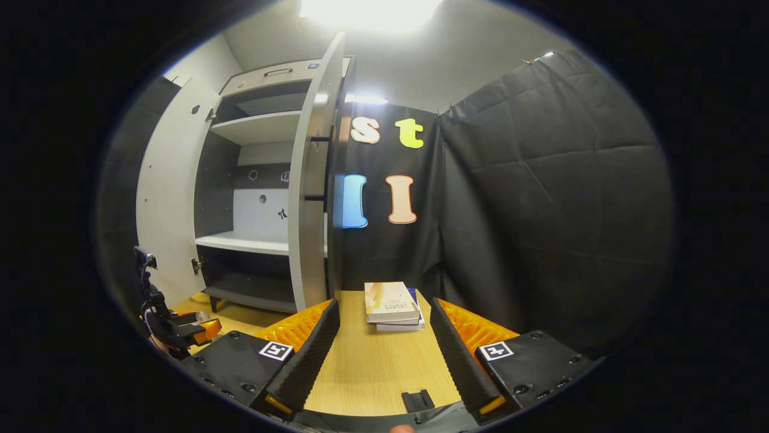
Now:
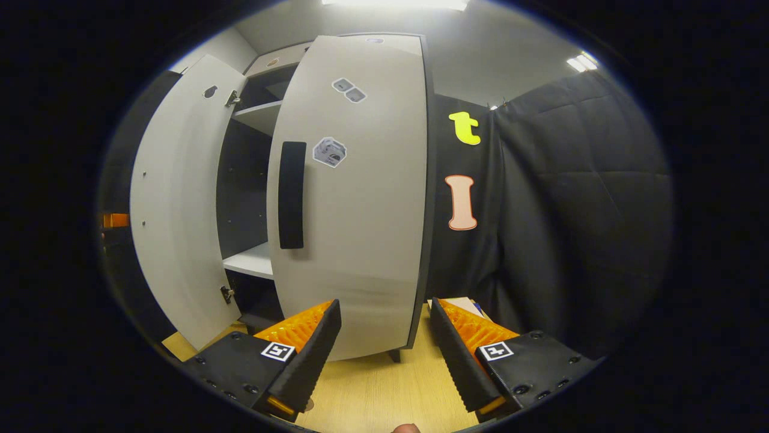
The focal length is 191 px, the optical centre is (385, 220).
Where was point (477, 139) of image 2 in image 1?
[420, 143]
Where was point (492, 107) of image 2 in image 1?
[440, 112]
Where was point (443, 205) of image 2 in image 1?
[383, 202]
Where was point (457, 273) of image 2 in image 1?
[402, 264]
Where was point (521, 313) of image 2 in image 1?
[468, 302]
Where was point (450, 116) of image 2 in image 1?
[397, 123]
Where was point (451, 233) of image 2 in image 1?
[391, 227]
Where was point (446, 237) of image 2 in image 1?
[386, 231]
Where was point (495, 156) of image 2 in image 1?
[438, 157]
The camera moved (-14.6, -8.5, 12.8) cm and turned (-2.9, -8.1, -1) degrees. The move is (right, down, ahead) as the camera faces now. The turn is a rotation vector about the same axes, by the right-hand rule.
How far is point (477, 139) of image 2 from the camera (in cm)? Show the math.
Match in image 1: (420, 143)
Lens distortion: too large to triangulate
Estimated depth ≈ 96.3 cm
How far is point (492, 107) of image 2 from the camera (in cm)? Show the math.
Match in image 1: (440, 112)
Lens distortion: too large to triangulate
Estimated depth ≈ 94.5 cm
